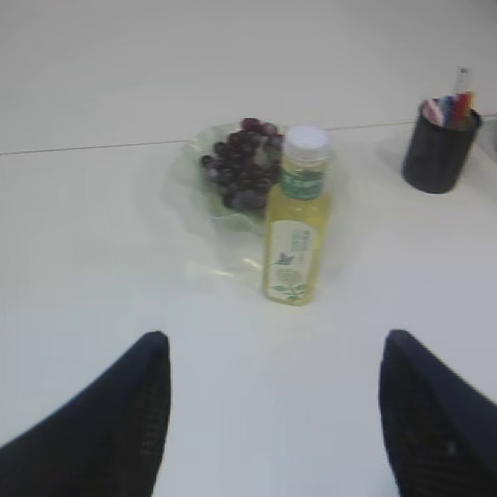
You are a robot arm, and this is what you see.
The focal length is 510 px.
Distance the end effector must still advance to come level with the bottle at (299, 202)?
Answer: 13.6 in
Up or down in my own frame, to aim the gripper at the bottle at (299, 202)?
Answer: Down
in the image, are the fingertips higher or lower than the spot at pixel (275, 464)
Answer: Higher
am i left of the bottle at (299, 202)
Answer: Yes
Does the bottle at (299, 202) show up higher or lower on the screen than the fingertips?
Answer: Higher
